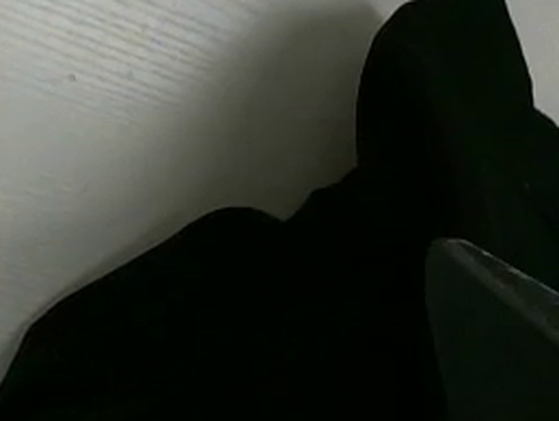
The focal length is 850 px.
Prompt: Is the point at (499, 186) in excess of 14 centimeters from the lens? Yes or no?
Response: Yes.

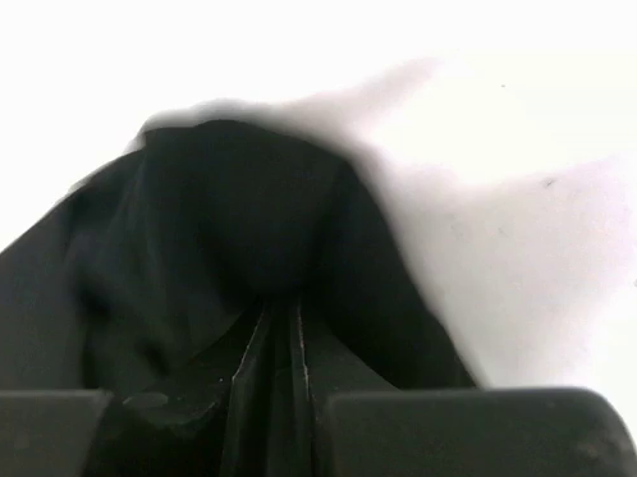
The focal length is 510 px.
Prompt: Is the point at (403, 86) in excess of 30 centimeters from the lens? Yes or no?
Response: No.

